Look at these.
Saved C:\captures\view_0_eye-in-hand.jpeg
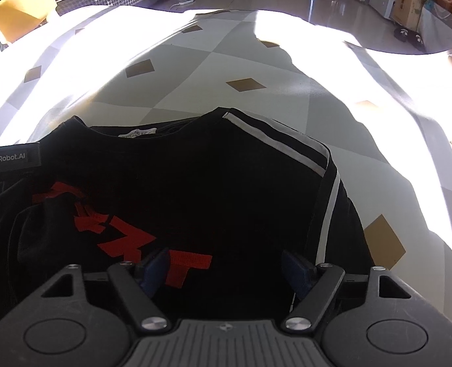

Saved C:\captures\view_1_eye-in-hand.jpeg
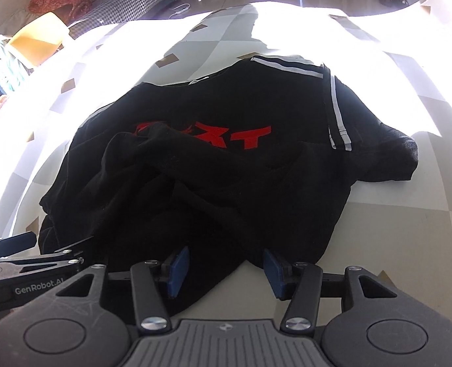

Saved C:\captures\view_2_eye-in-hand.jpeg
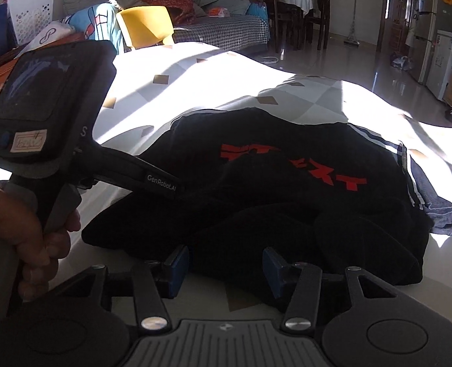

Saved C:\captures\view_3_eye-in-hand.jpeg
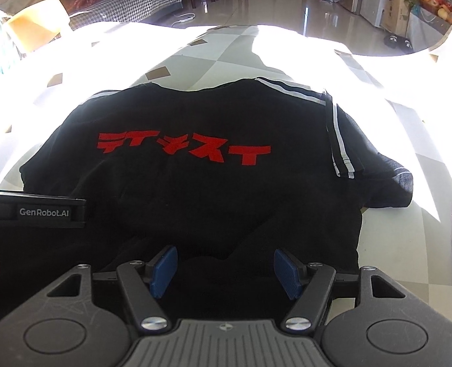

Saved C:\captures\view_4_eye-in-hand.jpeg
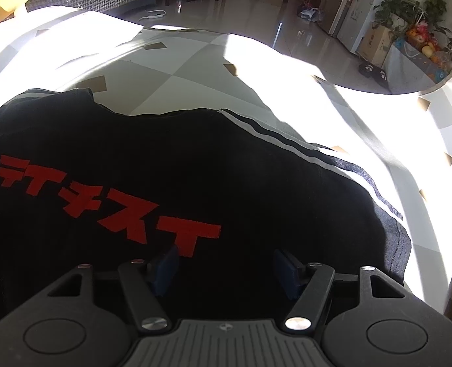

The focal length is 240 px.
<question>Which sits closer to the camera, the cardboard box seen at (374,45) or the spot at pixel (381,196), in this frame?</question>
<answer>spot at pixel (381,196)</answer>
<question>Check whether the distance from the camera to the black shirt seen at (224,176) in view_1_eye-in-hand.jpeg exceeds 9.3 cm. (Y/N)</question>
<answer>Y</answer>
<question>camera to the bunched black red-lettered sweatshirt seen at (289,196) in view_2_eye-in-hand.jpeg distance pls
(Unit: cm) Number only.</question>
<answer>23.9</answer>
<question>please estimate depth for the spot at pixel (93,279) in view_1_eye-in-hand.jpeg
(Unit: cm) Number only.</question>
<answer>7.3</answer>
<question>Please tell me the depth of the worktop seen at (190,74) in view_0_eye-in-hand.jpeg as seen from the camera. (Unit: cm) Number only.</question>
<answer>33.4</answer>
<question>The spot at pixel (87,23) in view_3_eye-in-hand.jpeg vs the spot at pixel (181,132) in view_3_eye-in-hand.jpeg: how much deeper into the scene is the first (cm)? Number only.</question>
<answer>53.5</answer>
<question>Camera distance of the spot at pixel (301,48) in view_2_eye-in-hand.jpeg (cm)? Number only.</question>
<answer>241.5</answer>
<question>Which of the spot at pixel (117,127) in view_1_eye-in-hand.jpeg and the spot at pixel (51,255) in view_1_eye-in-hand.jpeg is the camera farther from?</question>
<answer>spot at pixel (117,127) in view_1_eye-in-hand.jpeg</answer>
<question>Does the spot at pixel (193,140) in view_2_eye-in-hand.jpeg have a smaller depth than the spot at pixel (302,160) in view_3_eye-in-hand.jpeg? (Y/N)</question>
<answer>N</answer>
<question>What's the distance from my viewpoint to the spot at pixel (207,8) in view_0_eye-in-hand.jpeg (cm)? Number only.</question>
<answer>129.7</answer>
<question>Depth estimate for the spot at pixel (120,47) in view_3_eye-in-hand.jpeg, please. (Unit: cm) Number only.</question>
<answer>58.5</answer>
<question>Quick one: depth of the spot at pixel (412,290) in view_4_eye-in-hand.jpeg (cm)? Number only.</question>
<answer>18.0</answer>
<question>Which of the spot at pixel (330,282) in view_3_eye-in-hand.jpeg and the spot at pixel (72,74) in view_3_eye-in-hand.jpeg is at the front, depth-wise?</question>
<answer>spot at pixel (330,282) in view_3_eye-in-hand.jpeg</answer>
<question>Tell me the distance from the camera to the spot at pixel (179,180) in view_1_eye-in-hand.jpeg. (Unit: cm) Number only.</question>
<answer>21.0</answer>
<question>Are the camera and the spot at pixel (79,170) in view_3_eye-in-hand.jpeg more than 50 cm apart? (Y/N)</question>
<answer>N</answer>
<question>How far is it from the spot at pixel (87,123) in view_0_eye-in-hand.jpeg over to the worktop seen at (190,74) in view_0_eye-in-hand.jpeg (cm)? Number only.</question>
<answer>16.2</answer>
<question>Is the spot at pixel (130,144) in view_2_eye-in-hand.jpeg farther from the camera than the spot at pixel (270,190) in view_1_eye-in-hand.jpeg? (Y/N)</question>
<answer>Y</answer>
